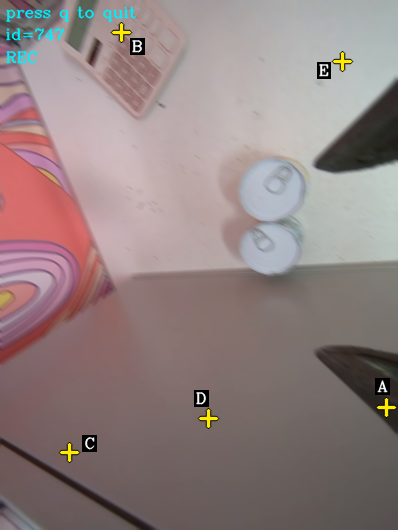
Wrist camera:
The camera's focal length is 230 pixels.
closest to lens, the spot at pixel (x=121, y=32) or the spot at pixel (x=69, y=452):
the spot at pixel (x=69, y=452)
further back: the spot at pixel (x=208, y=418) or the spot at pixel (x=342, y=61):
the spot at pixel (x=342, y=61)
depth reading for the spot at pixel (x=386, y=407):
62 millimeters
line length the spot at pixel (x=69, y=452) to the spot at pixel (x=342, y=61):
441 millimeters
